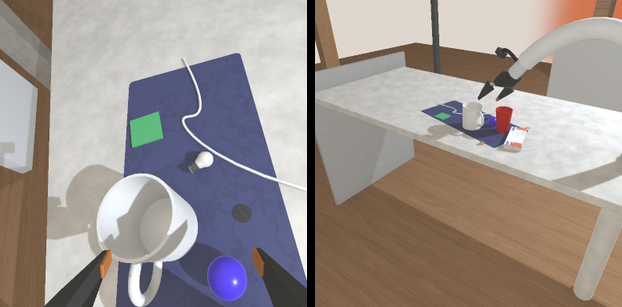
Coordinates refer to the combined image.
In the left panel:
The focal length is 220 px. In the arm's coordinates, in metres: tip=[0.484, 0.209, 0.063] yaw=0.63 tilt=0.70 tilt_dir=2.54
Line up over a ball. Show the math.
Ball: at (227, 278)
Going straight down, the gripper lands at: (208, 255)
Gap right in the image ≈ 0.022 m
Gap up in the image ≈ -0.020 m
Image right, in the arm's axes = (cos(yaw), sin(yaw)) = (cos(0.63), sin(0.63)) = (0.808, 0.589)
Image up, in the arm's axes = (-sin(yaw), cos(yaw)) = (-0.589, 0.808)
Move = gap right × image right + gap up × image up = 0.022 × (0.808, 0.589) + (-0.020) × (-0.589, 0.808) = (0.030, -0.003) m
Target = tip + move = (0.484, 0.209) + (0.030, -0.003) = (0.514, 0.206) m
Distance to move = √(0.030² + (-0.003)²) = 0.030 m
Lined up already (within 0.02 m)? 0.030 ≥ 0.02, so no
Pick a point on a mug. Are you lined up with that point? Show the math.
Mug: at (144, 228)
Going straight down, the gripper lands at: (208, 255)
Gap right in the image ≈ -0.082 m
Gap up in the image ≈ 0.033 m
Image right, in the arm's axes = (cos(yaw), sin(yaw)) = (cos(0.63), sin(0.63)) = (0.808, 0.589)
Image up, in the arm's axes = (-sin(yaw), cos(yaw)) = (-0.589, 0.808)
Move = gap right × image right + gap up × image up = -0.082 × (0.808, 0.589) + 0.033 × (-0.589, 0.808) = (-0.086, -0.022) m
Target = tip + move = (0.484, 0.209) + (-0.086, -0.022) = (0.398, 0.187) m
Distance to move = √((-0.086)² + (-0.022)²) = 0.089 m
Lined up (within 0.02 m)? 0.089 ≥ 0.02, so no
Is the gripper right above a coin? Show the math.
Coin: at (243, 213)
Going straight down, the gripper lands at: (208, 255)
Gap right in the image ≈ 0.045 m
Gap up in the image ≈ 0.045 m
Image right, in the arm's axes = (cos(yaw), sin(yaw)) = (cos(0.63), sin(0.63)) = (0.808, 0.589)
Image up, in the arm's axes = (-sin(yaw), cos(yaw)) = (-0.589, 0.808)
Move = gap right × image right + gap up × image up = 0.045 × (0.808, 0.589) + 0.045 × (-0.589, 0.808) = (0.010, 0.063) m
Target = tip + move = (0.484, 0.209) + (0.010, 0.063) = (0.494, 0.272) m
Distance to move = √(0.010² + 0.063²) = 0.064 m
Lined up (within 0.02 m)? 0.064 ≥ 0.02, so no
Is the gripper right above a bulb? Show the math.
Bulb: at (202, 161)
Going straight down, the gripper lands at: (208, 255)
Gap right in the image ≈ 0.002 m
Gap up in the image ≈ 0.111 m
Image right, in the arm's axes = (cos(yaw), sin(yaw)) = (cos(0.63), sin(0.63)) = (0.808, 0.589)
Image up, in the arm's axes = (-sin(yaw), cos(yaw)) = (-0.589, 0.808)
Move = gap right × image right + gap up × image up = 0.002 × (0.808, 0.589) + 0.111 × (-0.589, 0.808) = (-0.064, 0.091) m
Target = tip + move = (0.484, 0.209) + (-0.064, 0.091) = (0.420, 0.300) m
Distance to move = √((-0.064)² + 0.091²) = 0.111 m
Lined up (within 0.02 m)? 0.111 ≥ 0.02, so no
